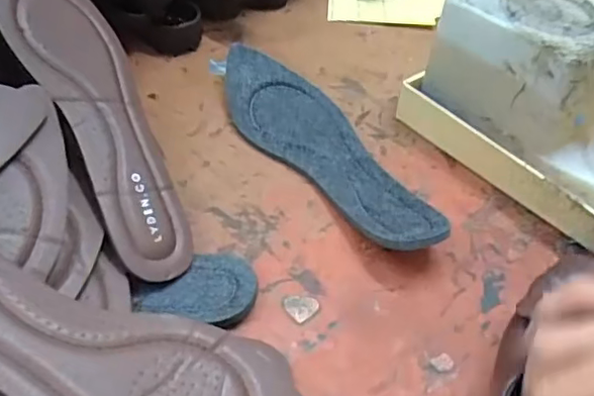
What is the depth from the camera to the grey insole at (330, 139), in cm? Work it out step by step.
Opposite edges: (225, 61), (445, 239)
True size across the view ≈ 21.4 cm
Apparent size = √((445 - 225)² + (239 - 61)²) = 283 px
Focal length ≈ 590 px
Depth = focal length · true size / apparent size = 590 · 21.4 / 283 = 44.6 cm
